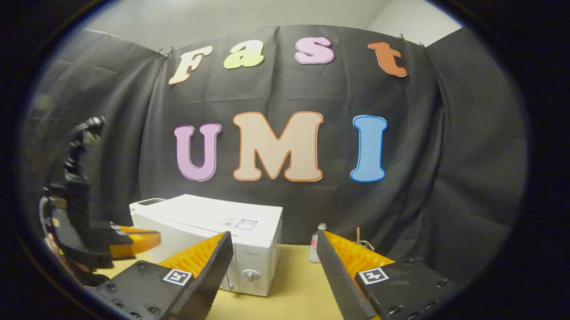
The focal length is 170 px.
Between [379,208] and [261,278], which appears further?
[379,208]

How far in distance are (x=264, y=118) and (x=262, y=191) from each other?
0.35 metres

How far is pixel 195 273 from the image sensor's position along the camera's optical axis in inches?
2.73

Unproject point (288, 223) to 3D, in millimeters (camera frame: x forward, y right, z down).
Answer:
(680, 16, 309)

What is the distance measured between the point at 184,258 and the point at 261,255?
0.886 feet

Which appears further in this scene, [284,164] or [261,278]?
[284,164]

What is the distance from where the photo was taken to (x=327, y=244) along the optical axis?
0.12 m

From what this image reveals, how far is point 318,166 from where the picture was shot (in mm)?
665

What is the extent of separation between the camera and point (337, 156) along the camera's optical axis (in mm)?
657

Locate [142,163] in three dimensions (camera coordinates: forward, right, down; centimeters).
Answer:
(74.5, -83.8, 1.8)

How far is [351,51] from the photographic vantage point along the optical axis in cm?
62.7

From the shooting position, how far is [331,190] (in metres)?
0.66

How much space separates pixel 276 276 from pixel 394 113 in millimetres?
869

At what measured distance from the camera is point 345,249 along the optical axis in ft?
0.35

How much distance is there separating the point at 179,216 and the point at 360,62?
3.262 feet

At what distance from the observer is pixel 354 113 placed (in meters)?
0.64

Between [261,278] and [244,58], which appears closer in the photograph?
[261,278]

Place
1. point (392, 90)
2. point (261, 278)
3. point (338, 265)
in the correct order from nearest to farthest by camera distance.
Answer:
1. point (338, 265)
2. point (261, 278)
3. point (392, 90)

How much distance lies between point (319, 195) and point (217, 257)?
1.991 feet

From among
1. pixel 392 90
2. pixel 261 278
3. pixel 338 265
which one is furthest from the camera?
pixel 392 90

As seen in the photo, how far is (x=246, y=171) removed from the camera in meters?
0.69

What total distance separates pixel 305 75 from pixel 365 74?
11.16 inches

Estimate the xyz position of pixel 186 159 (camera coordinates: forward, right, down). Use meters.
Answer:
(0.707, -0.466, -0.006)
